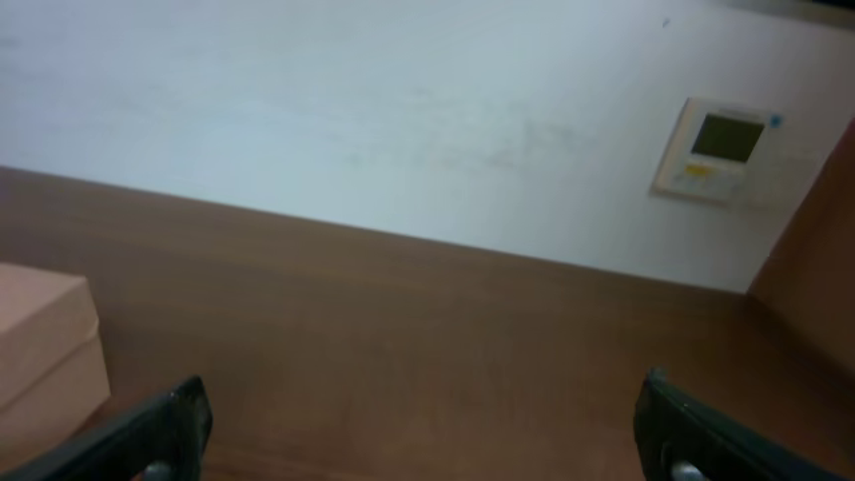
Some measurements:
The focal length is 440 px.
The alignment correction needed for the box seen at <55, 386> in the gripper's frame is 22 cm left and 11 cm down.
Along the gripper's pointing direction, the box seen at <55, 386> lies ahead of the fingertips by 12 cm.
